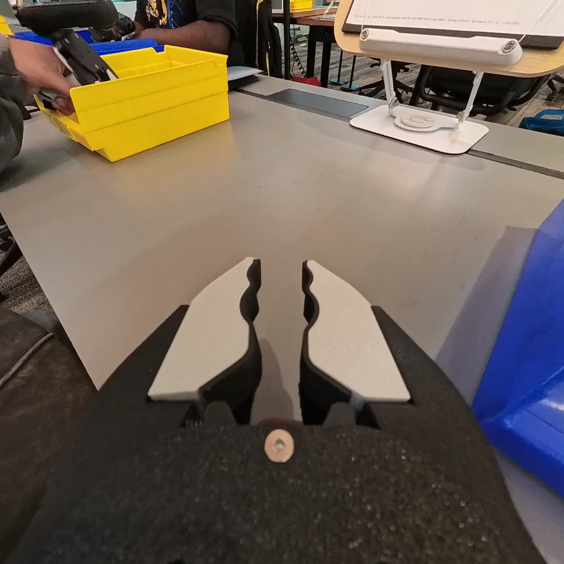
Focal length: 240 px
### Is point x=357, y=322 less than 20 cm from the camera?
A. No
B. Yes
B.

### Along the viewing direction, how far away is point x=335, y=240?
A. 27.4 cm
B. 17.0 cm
A.

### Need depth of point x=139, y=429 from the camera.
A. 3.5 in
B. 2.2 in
B.

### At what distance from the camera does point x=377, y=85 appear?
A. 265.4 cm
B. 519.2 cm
A.

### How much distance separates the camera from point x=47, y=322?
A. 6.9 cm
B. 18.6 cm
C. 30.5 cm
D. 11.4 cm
C.

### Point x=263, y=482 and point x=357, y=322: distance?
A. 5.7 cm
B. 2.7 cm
A.

